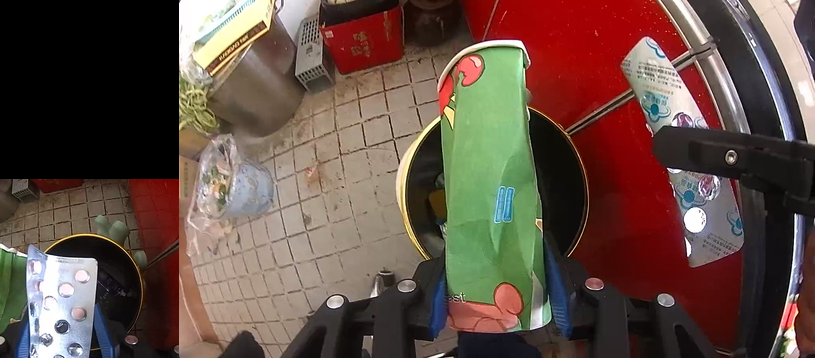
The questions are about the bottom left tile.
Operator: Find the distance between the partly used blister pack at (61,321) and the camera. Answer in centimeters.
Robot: 11.9 centimeters.
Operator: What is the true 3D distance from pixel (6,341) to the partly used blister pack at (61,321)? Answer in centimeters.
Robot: 5.3 centimeters.
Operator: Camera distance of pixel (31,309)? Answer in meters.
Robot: 0.102 meters.
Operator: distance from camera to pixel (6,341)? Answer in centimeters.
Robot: 6.9 centimeters.
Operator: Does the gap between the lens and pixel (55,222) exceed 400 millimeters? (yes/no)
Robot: Yes.
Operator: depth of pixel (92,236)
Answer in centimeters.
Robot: 35.0 centimeters.
